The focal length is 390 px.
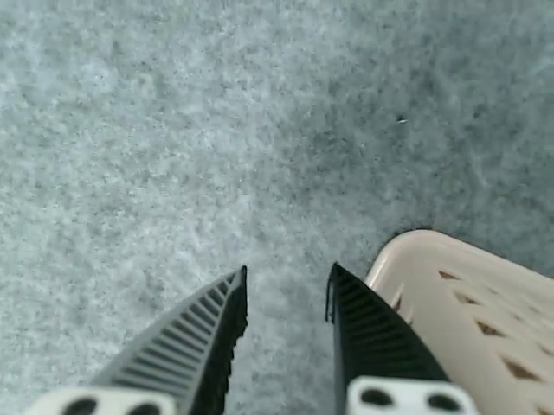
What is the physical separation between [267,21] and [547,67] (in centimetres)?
10.4

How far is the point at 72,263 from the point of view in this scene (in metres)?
0.18

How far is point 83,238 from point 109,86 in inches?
2.69

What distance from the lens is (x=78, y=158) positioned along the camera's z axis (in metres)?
0.17

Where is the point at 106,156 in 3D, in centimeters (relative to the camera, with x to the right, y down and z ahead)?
(-6.8, -2.0, 16.4)

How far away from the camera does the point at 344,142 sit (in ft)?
0.53

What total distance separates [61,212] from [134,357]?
0.11 m

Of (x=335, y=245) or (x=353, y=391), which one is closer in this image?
(x=353, y=391)

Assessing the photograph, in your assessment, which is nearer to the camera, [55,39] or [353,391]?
[353,391]

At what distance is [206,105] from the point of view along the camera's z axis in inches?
6.11

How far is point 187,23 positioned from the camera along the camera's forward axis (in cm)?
14.5

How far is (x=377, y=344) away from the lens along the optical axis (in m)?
0.09

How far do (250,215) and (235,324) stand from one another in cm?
6.9

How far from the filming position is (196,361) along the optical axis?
0.09 m

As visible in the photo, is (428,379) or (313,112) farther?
(313,112)

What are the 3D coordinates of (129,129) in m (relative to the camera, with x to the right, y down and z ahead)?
(-0.057, -0.031, 0.158)

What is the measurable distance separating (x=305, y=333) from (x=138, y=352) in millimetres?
119

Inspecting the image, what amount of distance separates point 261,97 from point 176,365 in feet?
0.35

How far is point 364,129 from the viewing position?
16.0 cm

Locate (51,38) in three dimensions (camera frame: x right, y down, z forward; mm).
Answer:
(-81, -62, 147)

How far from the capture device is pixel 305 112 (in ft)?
0.52
